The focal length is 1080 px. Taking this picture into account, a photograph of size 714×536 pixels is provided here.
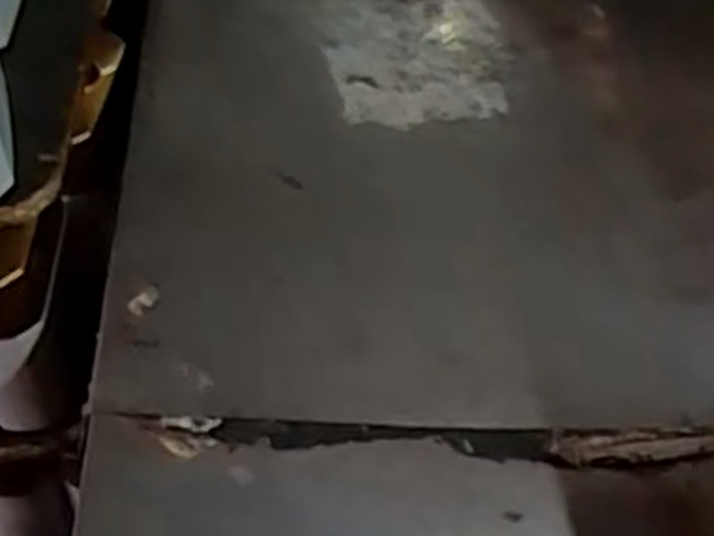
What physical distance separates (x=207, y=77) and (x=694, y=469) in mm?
384

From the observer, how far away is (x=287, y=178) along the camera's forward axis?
24.43 inches

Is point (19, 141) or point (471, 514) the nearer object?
point (471, 514)

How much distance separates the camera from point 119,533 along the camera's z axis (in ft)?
1.483

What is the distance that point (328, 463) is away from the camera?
49.1cm

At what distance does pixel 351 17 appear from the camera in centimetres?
74.7

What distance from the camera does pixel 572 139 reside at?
2.136ft

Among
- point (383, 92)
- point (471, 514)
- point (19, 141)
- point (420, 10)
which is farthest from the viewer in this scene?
point (420, 10)

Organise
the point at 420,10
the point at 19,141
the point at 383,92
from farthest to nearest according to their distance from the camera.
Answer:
the point at 420,10
the point at 383,92
the point at 19,141

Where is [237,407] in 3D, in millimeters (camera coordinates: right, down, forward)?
(-56, 65, 506)

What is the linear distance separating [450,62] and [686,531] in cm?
34.7

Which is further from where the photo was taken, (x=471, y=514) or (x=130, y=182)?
(x=130, y=182)

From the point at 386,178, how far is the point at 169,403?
0.195 metres

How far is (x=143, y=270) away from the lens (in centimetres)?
56.5

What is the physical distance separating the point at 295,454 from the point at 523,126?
268 mm

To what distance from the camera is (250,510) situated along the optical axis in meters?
0.468

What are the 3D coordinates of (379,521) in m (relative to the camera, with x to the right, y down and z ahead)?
(0.009, 0.109, 0.470)

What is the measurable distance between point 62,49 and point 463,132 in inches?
9.90

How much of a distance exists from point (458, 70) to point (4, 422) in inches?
14.38

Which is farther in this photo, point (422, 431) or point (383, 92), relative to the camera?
point (383, 92)

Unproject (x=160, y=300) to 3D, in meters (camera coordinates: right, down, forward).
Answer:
(-0.102, 0.017, 0.554)

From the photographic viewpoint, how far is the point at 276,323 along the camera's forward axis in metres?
0.536

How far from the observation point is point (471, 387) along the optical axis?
0.515 m
